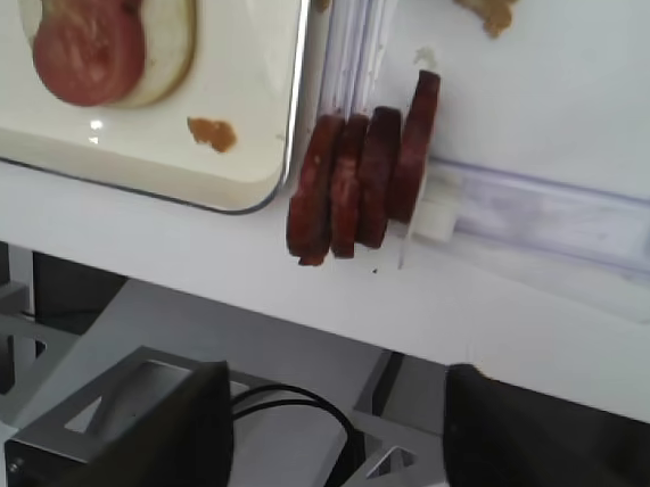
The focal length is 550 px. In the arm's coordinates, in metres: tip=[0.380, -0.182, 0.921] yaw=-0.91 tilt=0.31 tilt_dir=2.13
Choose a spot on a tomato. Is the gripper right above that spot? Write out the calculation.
Tomato: at (89, 49)
Going straight down, the gripper lands at: (421, 246)
Gap right in the picture: about -0.157 m
Gap up in the picture: about 0.072 m
Picture right, in the arm's axes = (cos(yaw), sin(yaw)) = (cos(-0.91), sin(-0.91)) = (0.614, -0.790)
Picture up, in the arm's axes = (-sin(yaw), cos(yaw)) = (0.790, 0.614)
Move = gap right * picture right + gap up * picture up = -0.157 * (0.614, -0.790) + 0.072 * (0.790, 0.614) = (-0.040, 0.168) m
New position = tip + move = (0.380, -0.182) + (-0.040, 0.168) = (0.340, -0.014) m
Distance to move = sqrt((-0.040)^2 + 0.168^2) = 0.173 m
Lined up (within 0.02 m)? 0.173 >= 0.02, so no
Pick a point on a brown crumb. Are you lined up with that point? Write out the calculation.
Brown crumb: at (217, 134)
Going straight down, the gripper lands at: (421, 246)
Gap right in the picture: about -0.109 m
Gap up in the picture: about 0.033 m
Picture right, in the arm's axes = (cos(yaw), sin(yaw)) = (cos(-0.91), sin(-0.91)) = (0.614, -0.790)
Picture up, in the arm's axes = (-sin(yaw), cos(yaw)) = (0.790, 0.614)
Move = gap right * picture right + gap up * picture up = -0.109 * (0.614, -0.790) + 0.033 * (0.790, 0.614) = (-0.041, 0.106) m
New position = tip + move = (0.380, -0.182) + (-0.041, 0.106) = (0.339, -0.076) m
Distance to move = sqrt((-0.041)^2 + 0.106^2) = 0.114 m
Lined up (within 0.02 m)? 0.114 >= 0.02, so no
